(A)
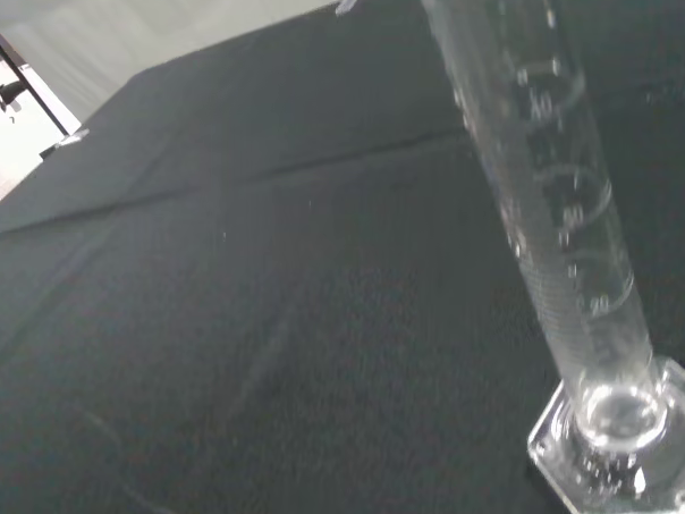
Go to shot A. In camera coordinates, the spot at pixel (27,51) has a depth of 2.020 m.
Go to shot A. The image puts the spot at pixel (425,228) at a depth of 0.367 m.
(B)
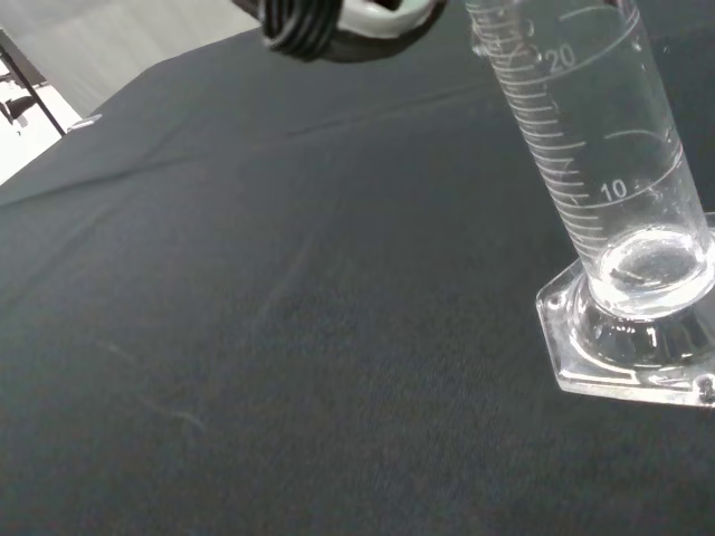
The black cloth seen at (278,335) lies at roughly 0.305 m from the camera.
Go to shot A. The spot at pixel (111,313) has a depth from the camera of 0.450 m.
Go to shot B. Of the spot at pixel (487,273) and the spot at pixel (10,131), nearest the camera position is the spot at pixel (487,273).
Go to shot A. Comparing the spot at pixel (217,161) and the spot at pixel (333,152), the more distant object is the spot at pixel (217,161).
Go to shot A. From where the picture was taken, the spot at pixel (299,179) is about 0.475 m away.
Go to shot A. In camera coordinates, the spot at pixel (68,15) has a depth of 1.912 m.
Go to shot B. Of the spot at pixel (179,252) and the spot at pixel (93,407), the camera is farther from the spot at pixel (179,252).
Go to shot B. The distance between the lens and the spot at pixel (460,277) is 0.285 m.
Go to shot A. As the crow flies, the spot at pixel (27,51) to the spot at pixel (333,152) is 1.855 m.
